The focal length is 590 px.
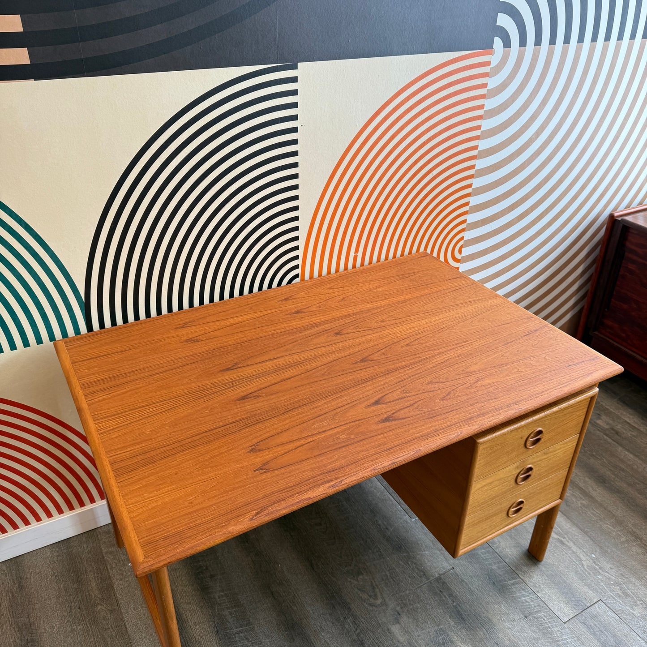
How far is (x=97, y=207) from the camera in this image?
4.86ft

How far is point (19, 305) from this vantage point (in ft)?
4.86

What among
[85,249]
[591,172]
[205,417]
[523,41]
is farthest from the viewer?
[591,172]

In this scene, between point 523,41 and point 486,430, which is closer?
point 486,430

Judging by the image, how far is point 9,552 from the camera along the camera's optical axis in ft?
5.73

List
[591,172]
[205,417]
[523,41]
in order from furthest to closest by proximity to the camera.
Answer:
1. [591,172]
2. [523,41]
3. [205,417]

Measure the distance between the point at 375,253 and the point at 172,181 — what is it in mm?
727

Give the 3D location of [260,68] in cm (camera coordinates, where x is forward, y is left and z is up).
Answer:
(150, 16, 65)

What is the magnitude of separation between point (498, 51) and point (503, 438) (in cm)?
123

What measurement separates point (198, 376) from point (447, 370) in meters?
0.59

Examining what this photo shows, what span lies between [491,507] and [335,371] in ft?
1.70

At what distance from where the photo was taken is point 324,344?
4.86 ft

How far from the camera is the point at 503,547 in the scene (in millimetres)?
1770

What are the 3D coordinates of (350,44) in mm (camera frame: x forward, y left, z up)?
(1599, -75, 762)

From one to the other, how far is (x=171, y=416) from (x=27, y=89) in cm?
78

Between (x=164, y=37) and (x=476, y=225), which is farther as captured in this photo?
(x=476, y=225)

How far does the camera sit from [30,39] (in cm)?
125

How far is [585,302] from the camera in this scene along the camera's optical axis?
2.62m

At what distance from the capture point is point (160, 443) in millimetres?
1176

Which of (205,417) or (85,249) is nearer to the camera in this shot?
(205,417)

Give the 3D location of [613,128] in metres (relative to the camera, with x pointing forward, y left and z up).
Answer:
(2.28, -1.13, 0.76)

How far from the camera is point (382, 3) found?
1.58 meters

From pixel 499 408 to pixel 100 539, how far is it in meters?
1.30
